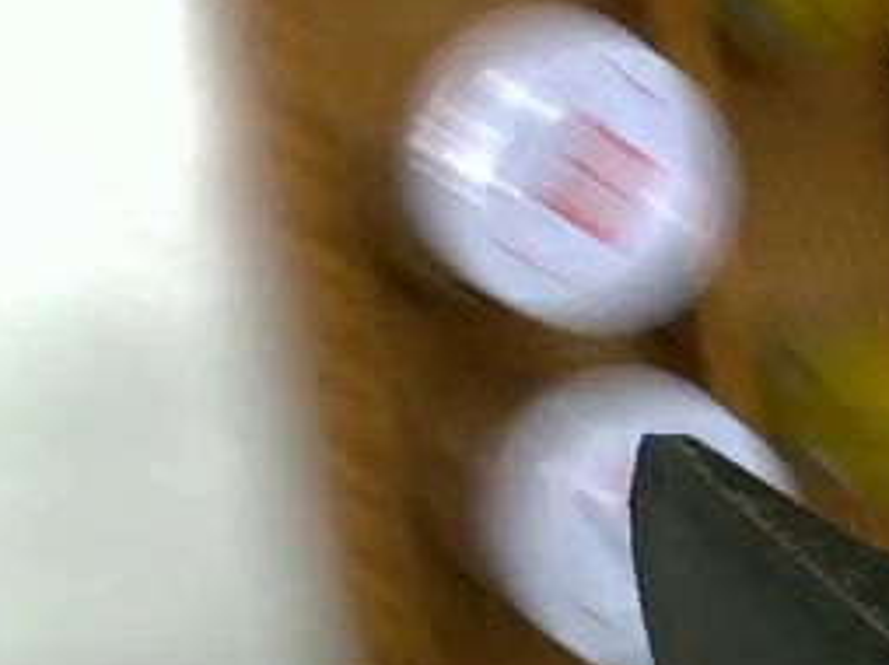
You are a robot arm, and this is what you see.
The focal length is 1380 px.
- the white-lidded jar seen at (x=565, y=162) grasp width: 73 millimetres.
- camera-to-white-lidded jar seen at (x=565, y=162) distance: 282 millimetres.
